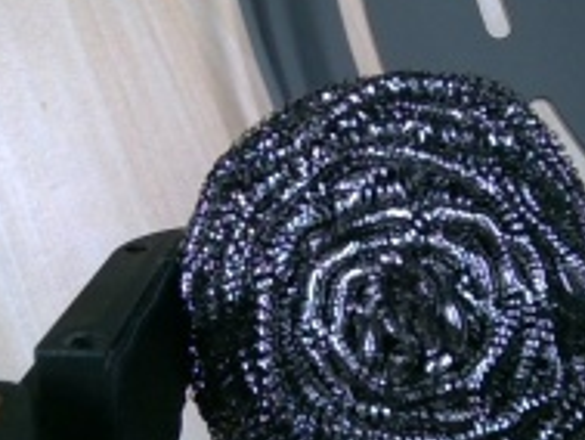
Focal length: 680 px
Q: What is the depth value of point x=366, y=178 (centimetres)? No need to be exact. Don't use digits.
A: Seven centimetres
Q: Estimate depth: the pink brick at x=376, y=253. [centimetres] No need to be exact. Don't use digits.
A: Not visible
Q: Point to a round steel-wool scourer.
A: x=394, y=305
